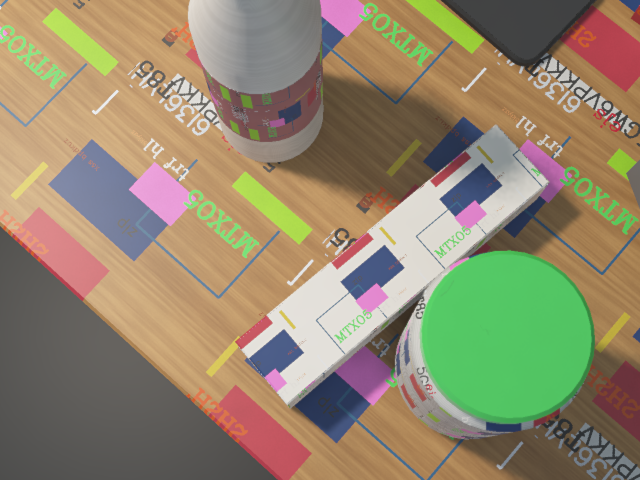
From the lens, the jar seen at (495, 346) is about 44.6 centimeters away.
The distance of the box seen at (391, 266) from point (444, 257) is about 2.8 centimeters.
In this photo, of point (637, 179) and point (477, 430), the one closer to the camera is point (477, 430).
Along the camera's viewing axis, the box seen at (391, 266) is 56.0 centimeters out.
The Euclidean distance from point (392, 265) to the jar seen at (495, 346) measures 12.3 centimeters.
Straight-line distance, point (637, 179) to point (477, 430): 19.9 centimeters.
In this photo, of point (28, 206) and point (283, 104), the one closer to the camera is point (283, 104).
Going straight from point (28, 206) to point (283, 104) covers 17.7 centimeters.
